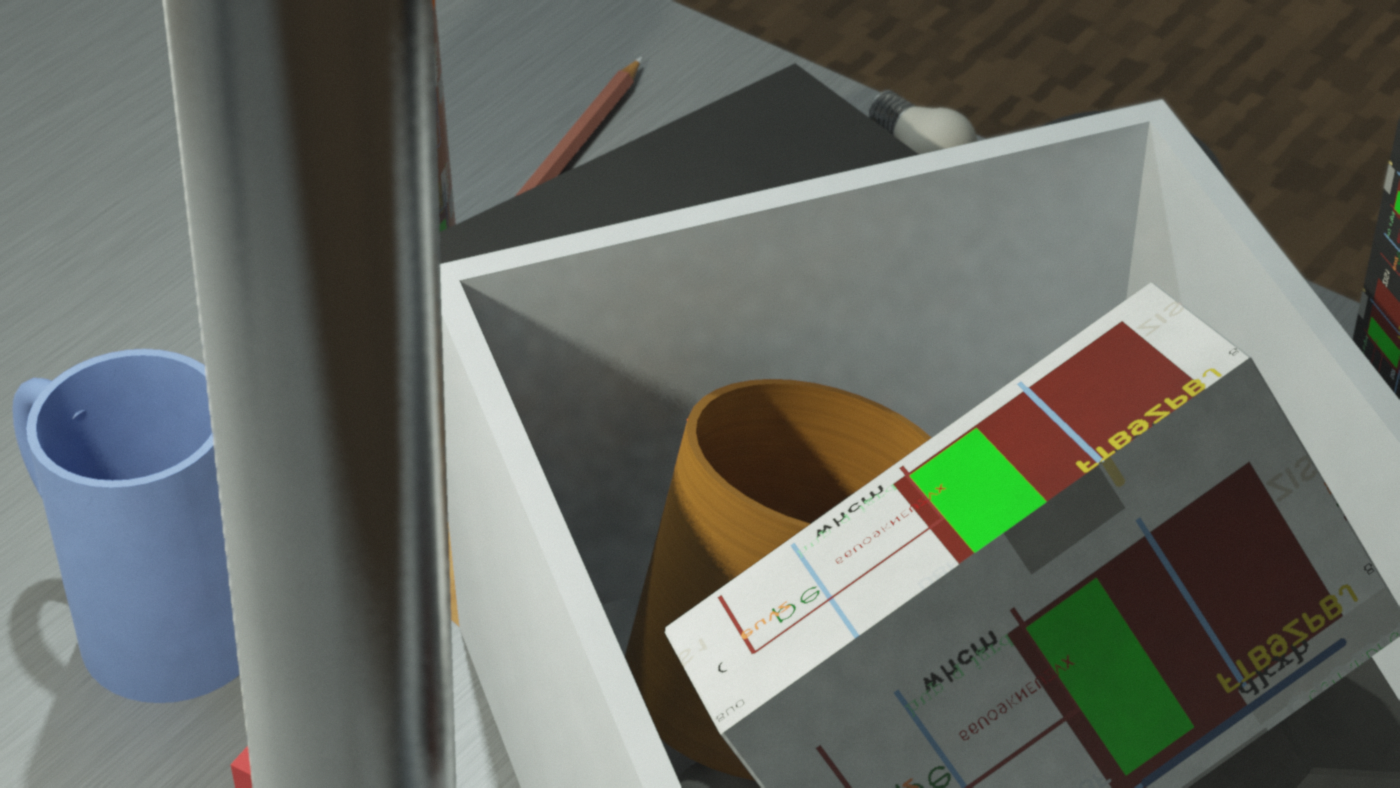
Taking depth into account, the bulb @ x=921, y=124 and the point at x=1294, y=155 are 1481 millimeters apart.
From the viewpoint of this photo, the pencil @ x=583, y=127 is 1178 millimeters away.
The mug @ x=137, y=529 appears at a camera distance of 894 millimeters.
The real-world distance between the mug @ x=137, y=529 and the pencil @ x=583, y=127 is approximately 353 millimeters.
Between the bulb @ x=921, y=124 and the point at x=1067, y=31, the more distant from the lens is the point at x=1067, y=31.
